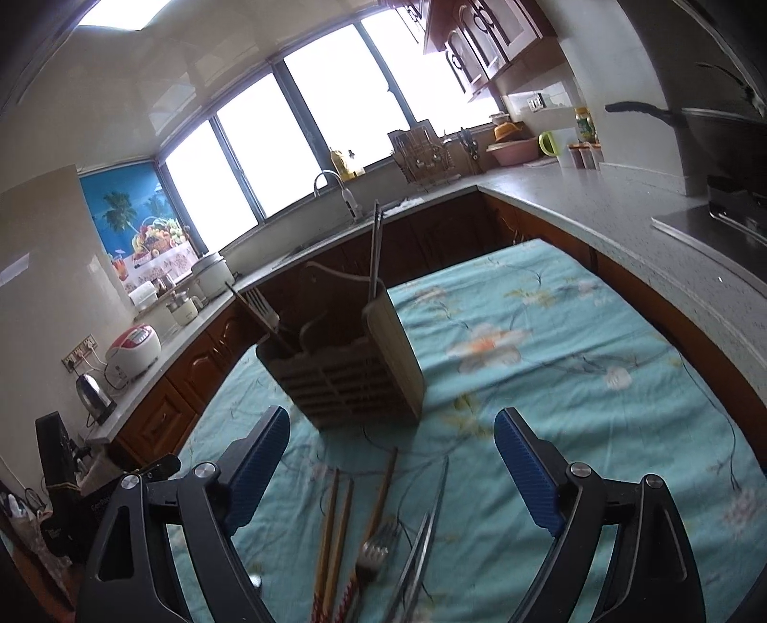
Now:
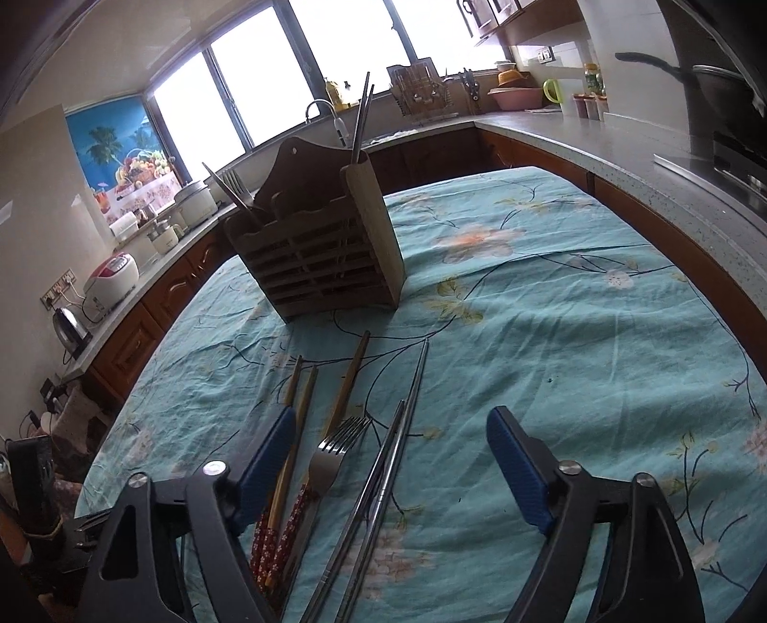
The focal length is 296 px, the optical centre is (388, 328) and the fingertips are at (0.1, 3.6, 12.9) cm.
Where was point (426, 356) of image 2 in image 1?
[446, 471]
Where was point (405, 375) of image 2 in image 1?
[429, 488]
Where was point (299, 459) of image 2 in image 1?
[345, 556]
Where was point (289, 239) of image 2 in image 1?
[319, 369]
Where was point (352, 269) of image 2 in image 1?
[377, 394]
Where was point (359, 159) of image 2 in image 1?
[376, 291]
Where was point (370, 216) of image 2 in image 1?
[391, 350]
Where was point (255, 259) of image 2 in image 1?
[287, 380]
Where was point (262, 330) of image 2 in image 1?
[298, 437]
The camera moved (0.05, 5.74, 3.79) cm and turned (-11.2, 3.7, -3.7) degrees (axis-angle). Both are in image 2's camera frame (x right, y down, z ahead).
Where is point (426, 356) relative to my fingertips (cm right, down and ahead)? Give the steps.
In image 1: (446, 471)
Lens distortion: too large to triangulate
Estimated depth ~ 21.0 cm
Right of the camera = (x - centre x) * depth / focal length = (426 - 388) * 21.0 / 296 = 2.7 cm
Down from the camera = (y - centre y) * depth / focal length = (356 - 328) * 21.0 / 296 = 2.0 cm
Offset = (right, down, depth) - fingertips = (2.7, 2.0, 21.0) - (0.1, 3.6, 12.9) = (2.6, -1.6, 8.1) cm
Would the fingertips close on that exact spot? no
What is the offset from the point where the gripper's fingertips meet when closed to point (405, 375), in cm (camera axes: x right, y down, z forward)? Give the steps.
In image 1: (429, 488)
Lens distortion: too large to triangulate
Estimated depth ~ 20.4 cm
Right of the camera = (x - centre x) * depth / focal length = (405 - 388) * 20.4 / 296 = 1.2 cm
Down from the camera = (y - centre y) * depth / focal length = (375 - 328) * 20.4 / 296 = 3.2 cm
Offset = (right, down, depth) - fingertips = (1.2, 3.2, 20.4) - (0.1, 3.6, 12.9) = (1.1, -0.4, 7.5) cm
Would the fingertips close on that exact spot? no
